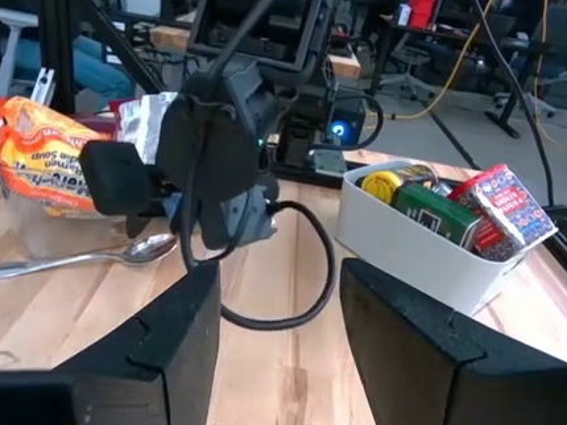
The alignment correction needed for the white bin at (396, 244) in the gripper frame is 14.4 centimeters right and 13.8 centimeters down.
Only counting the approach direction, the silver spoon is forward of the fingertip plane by 31.2 centimeters.
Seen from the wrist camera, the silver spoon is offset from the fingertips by 11.9 centimeters left.
